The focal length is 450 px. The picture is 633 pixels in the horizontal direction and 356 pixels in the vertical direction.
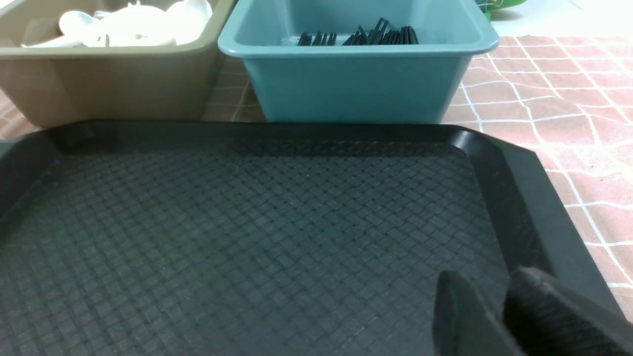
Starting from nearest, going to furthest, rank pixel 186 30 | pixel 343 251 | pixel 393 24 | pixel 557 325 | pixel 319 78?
pixel 557 325 → pixel 343 251 → pixel 319 78 → pixel 186 30 → pixel 393 24

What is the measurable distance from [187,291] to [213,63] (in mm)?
277

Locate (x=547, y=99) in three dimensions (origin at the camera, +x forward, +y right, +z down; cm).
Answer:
(46.0, 22.6, -8.9)

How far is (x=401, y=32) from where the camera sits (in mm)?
596

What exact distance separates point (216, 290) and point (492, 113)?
313mm

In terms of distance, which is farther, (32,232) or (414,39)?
(414,39)

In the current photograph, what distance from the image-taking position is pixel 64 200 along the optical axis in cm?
36.1

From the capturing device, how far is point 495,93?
1.553ft

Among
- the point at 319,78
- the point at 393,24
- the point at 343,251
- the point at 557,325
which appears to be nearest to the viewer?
the point at 557,325

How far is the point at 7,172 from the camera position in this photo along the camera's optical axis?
36.1 centimetres

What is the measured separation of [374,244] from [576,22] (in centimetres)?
51.5

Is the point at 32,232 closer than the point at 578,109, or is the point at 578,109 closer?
the point at 32,232

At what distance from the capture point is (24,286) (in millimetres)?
292

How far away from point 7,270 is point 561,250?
35.6 cm

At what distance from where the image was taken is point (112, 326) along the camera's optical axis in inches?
10.51

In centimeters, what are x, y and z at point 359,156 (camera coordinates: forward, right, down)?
(39.5, 3.0, -2.6)

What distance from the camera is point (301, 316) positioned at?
0.27 m

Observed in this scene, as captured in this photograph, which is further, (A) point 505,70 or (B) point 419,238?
(A) point 505,70

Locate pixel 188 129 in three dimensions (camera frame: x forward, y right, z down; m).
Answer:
(0.420, -0.128, -0.053)

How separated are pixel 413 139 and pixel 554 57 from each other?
256 millimetres

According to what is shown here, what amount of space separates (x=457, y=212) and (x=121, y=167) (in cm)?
28.5

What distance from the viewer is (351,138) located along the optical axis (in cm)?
41.5

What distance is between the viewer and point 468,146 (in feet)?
1.28
